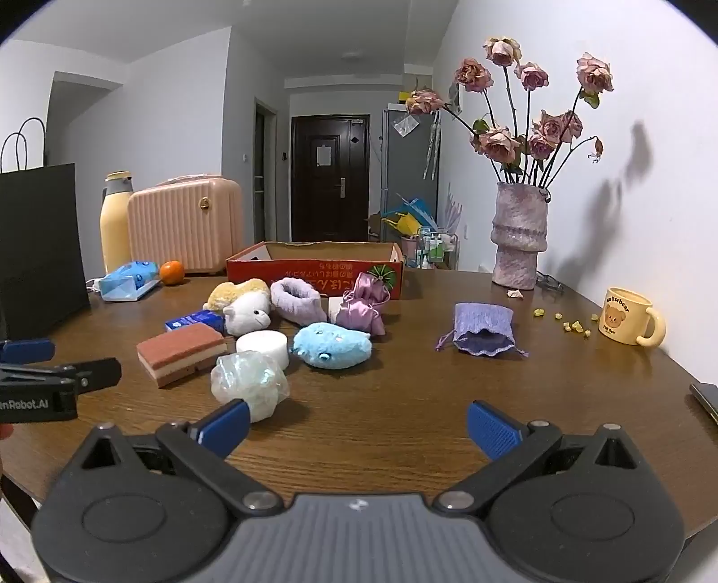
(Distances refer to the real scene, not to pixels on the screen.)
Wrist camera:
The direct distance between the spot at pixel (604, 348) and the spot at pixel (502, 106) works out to 1279 mm.
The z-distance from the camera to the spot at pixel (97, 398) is 280 mm.
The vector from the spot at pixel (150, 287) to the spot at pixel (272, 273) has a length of 312 mm.
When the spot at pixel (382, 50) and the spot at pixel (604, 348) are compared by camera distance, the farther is the spot at pixel (382, 50).
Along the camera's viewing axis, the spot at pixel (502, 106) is 1161 mm out.
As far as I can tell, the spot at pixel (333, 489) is 211 mm from the camera.
